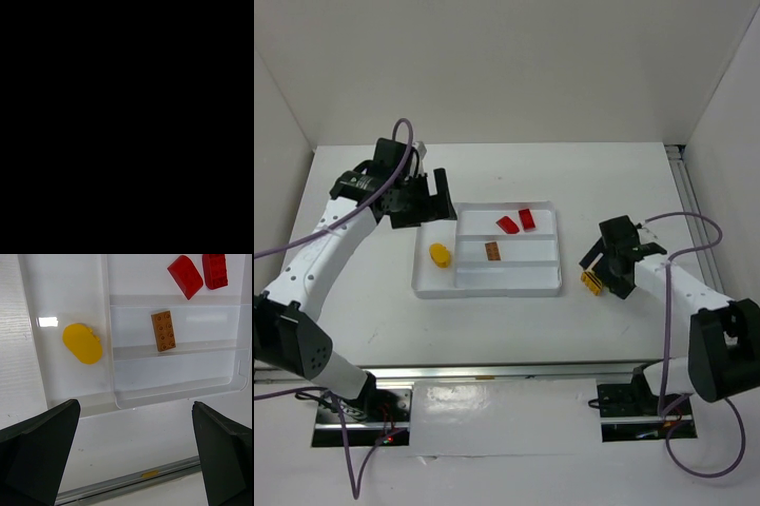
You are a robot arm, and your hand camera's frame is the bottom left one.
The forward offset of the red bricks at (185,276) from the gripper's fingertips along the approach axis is 25.5cm.
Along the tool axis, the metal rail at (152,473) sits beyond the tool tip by 4.8cm.
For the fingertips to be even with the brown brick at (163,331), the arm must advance 20.4cm.
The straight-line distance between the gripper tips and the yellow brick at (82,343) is 17.7cm.
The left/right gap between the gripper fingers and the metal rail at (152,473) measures 2.9cm to the right.
